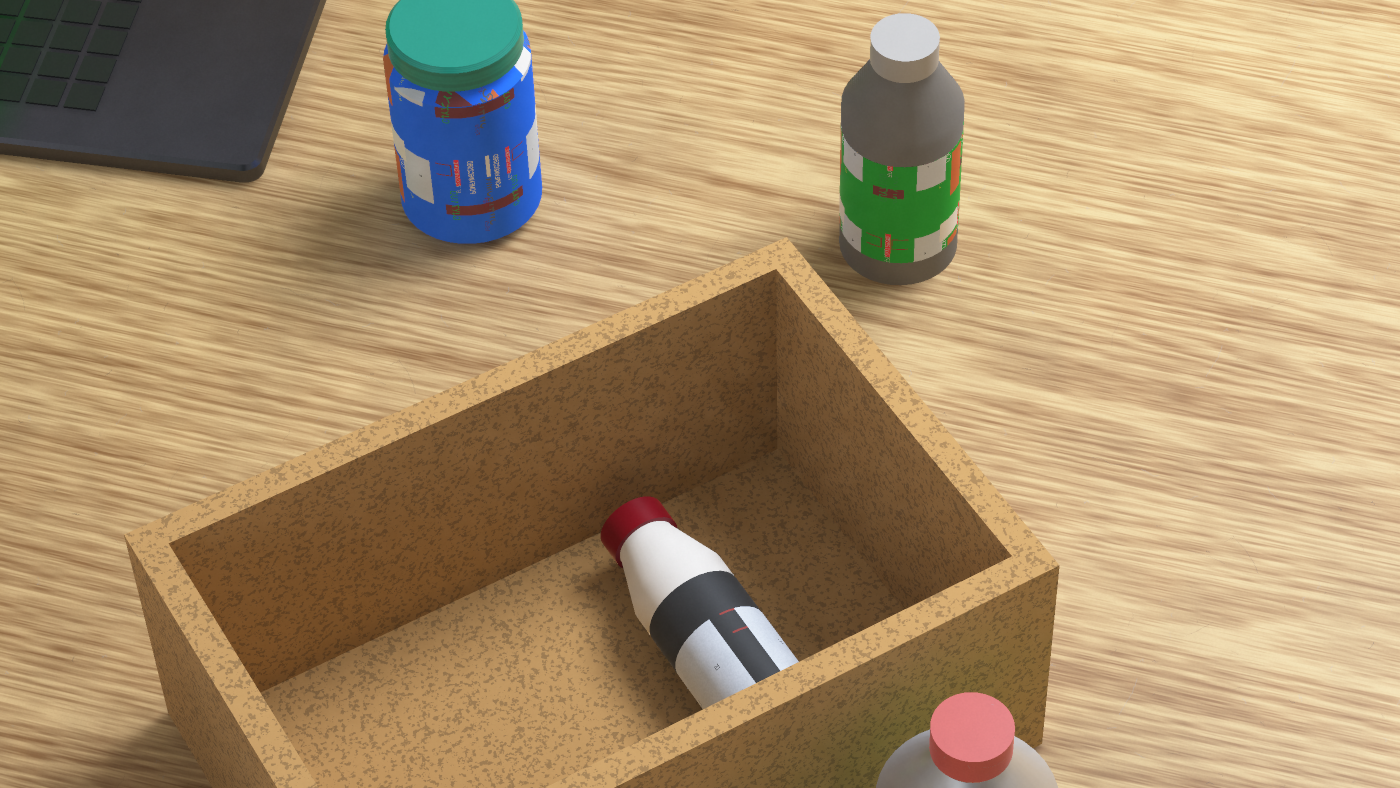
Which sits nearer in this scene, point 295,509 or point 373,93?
point 295,509

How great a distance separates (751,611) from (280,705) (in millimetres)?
200

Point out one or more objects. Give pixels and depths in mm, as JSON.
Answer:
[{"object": "jar", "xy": [463, 117], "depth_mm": 1494}]

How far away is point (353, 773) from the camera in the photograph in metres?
1.372

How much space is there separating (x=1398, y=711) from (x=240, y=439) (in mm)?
513

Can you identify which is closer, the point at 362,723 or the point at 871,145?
the point at 362,723

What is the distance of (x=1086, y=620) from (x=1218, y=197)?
0.256 metres

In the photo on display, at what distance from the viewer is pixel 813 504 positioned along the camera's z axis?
57.36 inches

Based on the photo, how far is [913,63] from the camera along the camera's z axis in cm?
145.2

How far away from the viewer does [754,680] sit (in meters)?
1.346

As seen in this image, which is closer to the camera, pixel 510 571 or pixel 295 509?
pixel 295 509

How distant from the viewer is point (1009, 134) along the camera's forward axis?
1.603m

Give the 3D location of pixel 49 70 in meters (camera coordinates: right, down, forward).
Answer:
(-0.313, -0.156, 1.626)

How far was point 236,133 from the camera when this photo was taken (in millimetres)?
1597

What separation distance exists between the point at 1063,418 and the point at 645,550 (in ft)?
0.695

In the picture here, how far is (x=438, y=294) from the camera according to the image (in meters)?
1.545

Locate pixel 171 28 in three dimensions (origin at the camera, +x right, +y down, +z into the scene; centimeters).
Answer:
(-25.7, -17.8, 164.5)

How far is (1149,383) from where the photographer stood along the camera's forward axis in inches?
59.09
